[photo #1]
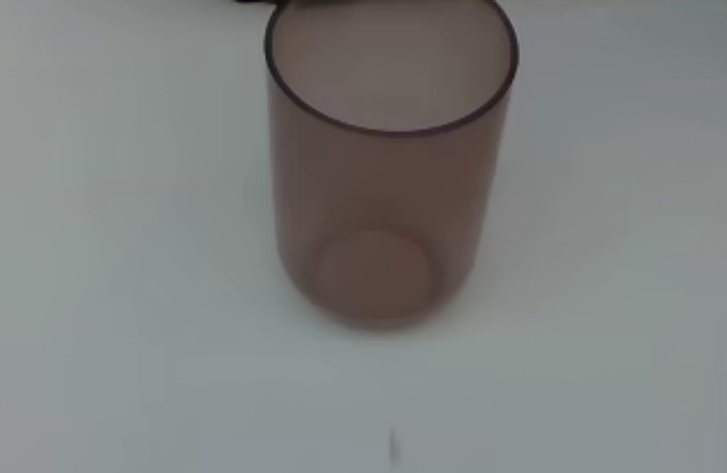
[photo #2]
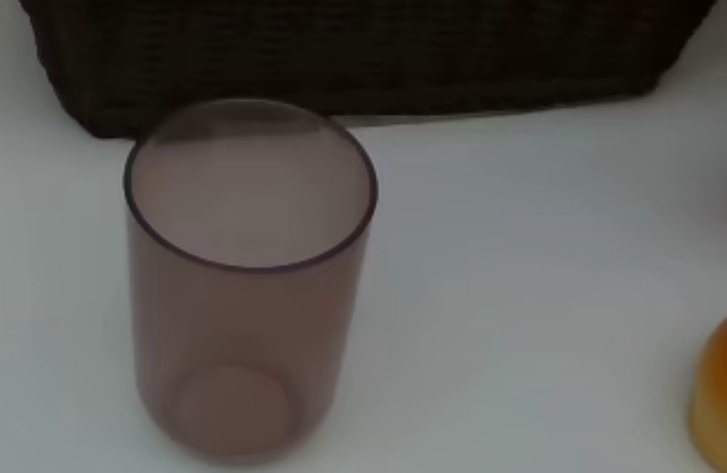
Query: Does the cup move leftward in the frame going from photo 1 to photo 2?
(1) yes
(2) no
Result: 1
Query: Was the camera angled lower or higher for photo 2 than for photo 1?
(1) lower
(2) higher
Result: 2
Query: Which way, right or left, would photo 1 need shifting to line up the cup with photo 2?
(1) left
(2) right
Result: 1
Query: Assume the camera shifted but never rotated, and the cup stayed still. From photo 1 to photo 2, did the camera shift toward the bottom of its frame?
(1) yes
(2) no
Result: 2
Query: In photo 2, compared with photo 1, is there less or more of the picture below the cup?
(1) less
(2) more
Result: 1
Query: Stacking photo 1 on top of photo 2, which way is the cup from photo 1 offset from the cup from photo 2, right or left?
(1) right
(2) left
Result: 1
